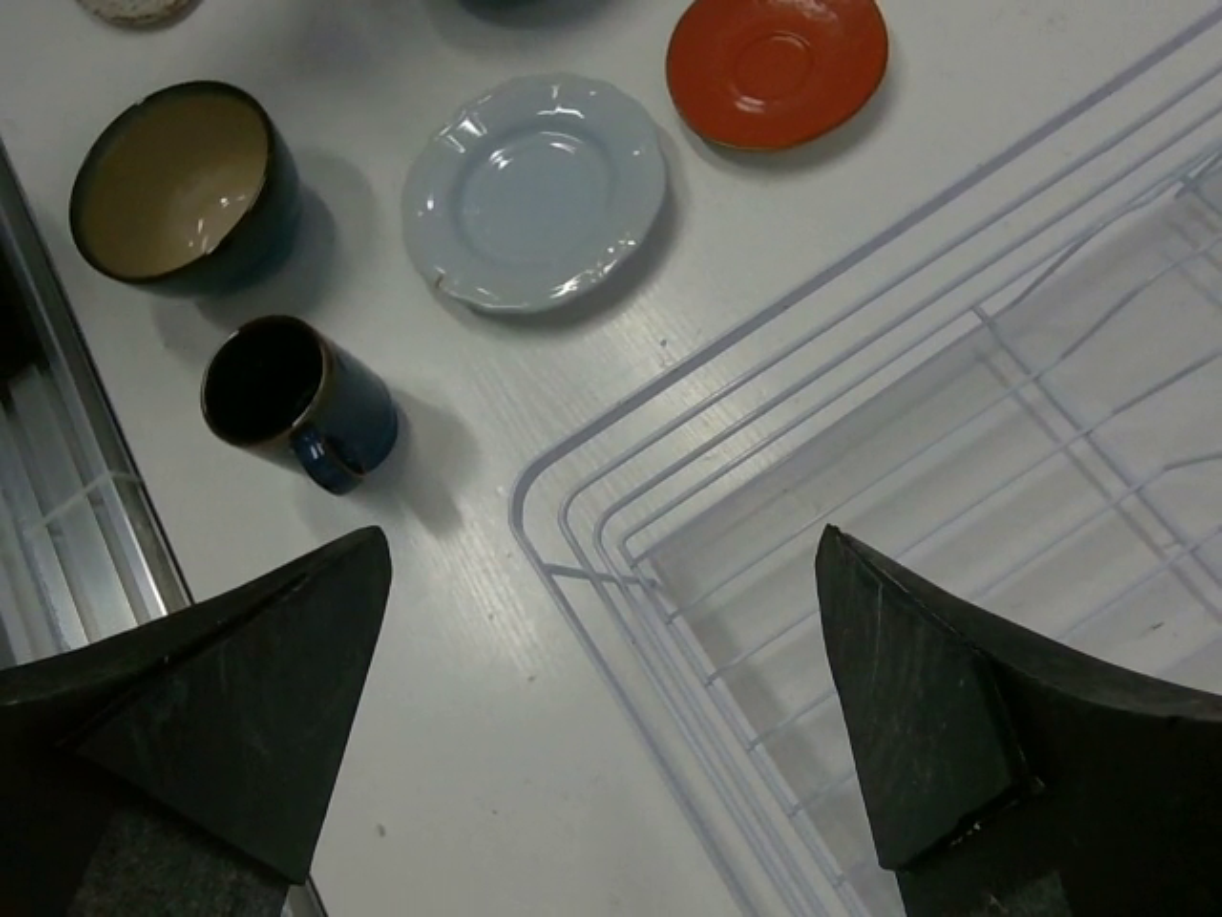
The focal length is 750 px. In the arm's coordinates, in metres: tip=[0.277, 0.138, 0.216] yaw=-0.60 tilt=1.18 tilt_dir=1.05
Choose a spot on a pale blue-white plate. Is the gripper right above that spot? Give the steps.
Pale blue-white plate: pixel (537, 191)
Going straight down, the gripper lands at: (707, 627)
Offset right in the picture ≈ -0.087 m
Offset up in the picture ≈ 0.237 m
Picture right, in the arm's axes = (cos(yaw), sin(yaw)) = (cos(-0.60), sin(-0.60)) = (0.825, -0.565)
Picture up, in the arm's axes = (-sin(yaw), cos(yaw)) = (0.565, 0.825)
Move = offset right · picture right + offset up · picture up = -0.087 · (0.825, -0.565) + 0.237 · (0.565, 0.825) = (0.062, 0.245) m
New position = tip + move = (0.277, 0.138) + (0.062, 0.245) = (0.339, 0.383) m
Length of the move = √(0.062² + 0.245²) = 0.253 m
Lined up (within 0.02 m)? 0.253 ≥ 0.02, so no
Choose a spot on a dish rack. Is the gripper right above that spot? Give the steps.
Dish rack: pixel (999, 411)
Going straight down, the gripper lands at: (707, 627)
Offset right in the picture ≈ 0.138 m
Offset up in the picture ≈ 0.094 m
Picture right, in the arm's axes = (cos(yaw), sin(yaw)) = (cos(-0.60), sin(-0.60)) = (0.825, -0.565)
Picture up, in the arm's axes = (-sin(yaw), cos(yaw)) = (0.565, 0.825)
Move = offset right · picture right + offset up · picture up = 0.138 · (0.825, -0.565) + 0.094 · (0.565, 0.825) = (0.167, 0.000) m
New position = tip + move = (0.277, 0.138) + (0.167, 0.000) = (0.444, 0.138) m
Length of the move = √(0.167² + 0.000²) = 0.167 m
Lined up (within 0.02 m)? 0.167 ≥ 0.02, so no
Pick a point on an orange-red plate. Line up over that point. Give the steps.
Orange-red plate: pixel (766, 75)
Going straight down, the gripper lands at: (707, 627)
Offset right in the picture ≈ 0.043 m
Offset up in the picture ≈ 0.292 m
Picture right, in the arm's axes = (cos(yaw), sin(yaw)) = (cos(-0.60), sin(-0.60)) = (0.825, -0.565)
Picture up, in the arm's axes = (-sin(yaw), cos(yaw)) = (0.565, 0.825)
Move = offset right · picture right + offset up · picture up = 0.043 · (0.825, -0.565) + 0.292 · (0.565, 0.825) = (0.200, 0.217) m
New position = tip + move = (0.277, 0.138) + (0.200, 0.217) = (0.477, 0.355) m
Length of the move = √(0.200² + 0.217²) = 0.295 m
Lined up before the move (within 0.02 m)? 0.295 ≥ 0.02, so no
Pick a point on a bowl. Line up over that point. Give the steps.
Bowl: pixel (184, 209)
Going straight down, the gripper lands at: (707, 627)
Offset right in the picture ≈ -0.304 m
Offset up in the picture ≈ 0.245 m
Picture right, in the arm's axes = (cos(yaw), sin(yaw)) = (cos(-0.60), sin(-0.60)) = (0.825, -0.565)
Picture up, in the arm's axes = (-sin(yaw), cos(yaw)) = (0.565, 0.825)
Move = offset right · picture right + offset up · picture up = -0.304 · (0.825, -0.565) + 0.245 · (0.565, 0.825) = (-0.112, 0.374) m
New position = tip + move = (0.277, 0.138) + (-0.112, 0.374) = (0.165, 0.512) m
Length of the move = √((-0.112)² + 0.374²) = 0.390 m
Lined up before the move (within 0.02 m)? 0.390 ≥ 0.02, so no
